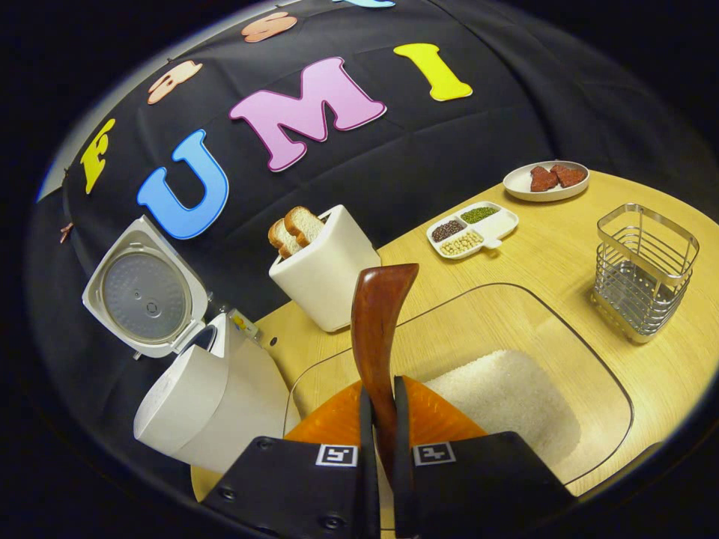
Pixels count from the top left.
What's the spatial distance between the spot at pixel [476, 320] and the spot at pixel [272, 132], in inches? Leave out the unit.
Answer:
25.8
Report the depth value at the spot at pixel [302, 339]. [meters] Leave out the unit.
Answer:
0.459
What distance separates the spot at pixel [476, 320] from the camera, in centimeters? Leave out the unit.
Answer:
25.4
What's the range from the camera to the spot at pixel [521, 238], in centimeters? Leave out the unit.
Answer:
31.1
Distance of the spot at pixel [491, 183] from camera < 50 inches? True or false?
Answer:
true
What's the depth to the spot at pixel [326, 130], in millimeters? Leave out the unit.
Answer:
517
